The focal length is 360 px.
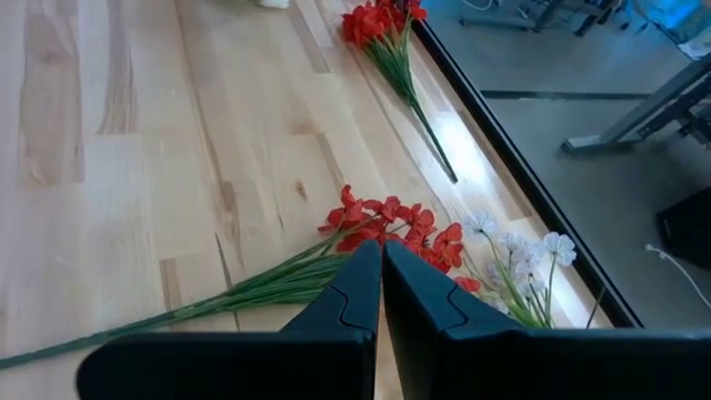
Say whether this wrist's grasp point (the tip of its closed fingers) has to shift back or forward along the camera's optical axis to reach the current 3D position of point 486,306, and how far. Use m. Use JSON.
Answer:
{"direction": "back", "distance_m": 0.041}

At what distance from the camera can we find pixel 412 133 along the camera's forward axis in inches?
17.34

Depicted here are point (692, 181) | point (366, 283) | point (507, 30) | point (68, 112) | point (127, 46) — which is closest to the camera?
point (366, 283)

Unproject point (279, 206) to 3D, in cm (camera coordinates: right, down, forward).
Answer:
(-6.7, 0.9, 32.9)

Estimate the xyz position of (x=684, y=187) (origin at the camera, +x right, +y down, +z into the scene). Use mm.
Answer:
(2072, -58, 2229)

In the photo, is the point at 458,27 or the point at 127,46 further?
the point at 458,27

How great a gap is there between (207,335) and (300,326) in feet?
0.09

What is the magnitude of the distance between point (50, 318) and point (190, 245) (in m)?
0.10

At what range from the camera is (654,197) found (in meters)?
2.07

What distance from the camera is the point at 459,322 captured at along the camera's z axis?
0.06 m

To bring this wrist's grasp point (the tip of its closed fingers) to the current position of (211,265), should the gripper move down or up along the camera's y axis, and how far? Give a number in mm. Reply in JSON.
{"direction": "down", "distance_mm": 35}

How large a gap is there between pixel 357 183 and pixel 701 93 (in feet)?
8.98

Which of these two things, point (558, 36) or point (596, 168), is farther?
point (558, 36)

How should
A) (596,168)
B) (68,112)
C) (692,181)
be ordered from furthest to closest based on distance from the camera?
(692,181) > (596,168) > (68,112)

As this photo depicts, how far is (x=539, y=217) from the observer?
42.8cm

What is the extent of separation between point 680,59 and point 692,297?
303.5cm

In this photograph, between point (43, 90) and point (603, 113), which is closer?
point (43, 90)

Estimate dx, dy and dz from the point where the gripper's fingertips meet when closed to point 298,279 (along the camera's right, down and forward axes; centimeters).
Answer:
(-5.2, 4.5, 16.8)

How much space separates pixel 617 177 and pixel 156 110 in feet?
7.96

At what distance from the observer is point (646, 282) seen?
165.2 centimetres

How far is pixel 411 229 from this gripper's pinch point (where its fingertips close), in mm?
218

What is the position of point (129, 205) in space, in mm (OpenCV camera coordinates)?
(-179, 7, 287)

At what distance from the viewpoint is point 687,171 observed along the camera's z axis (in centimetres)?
234.0

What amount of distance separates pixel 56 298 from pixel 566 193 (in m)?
2.05

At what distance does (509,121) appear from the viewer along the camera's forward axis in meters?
2.04

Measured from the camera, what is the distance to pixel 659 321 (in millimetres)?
1542

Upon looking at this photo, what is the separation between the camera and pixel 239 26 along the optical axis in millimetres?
451
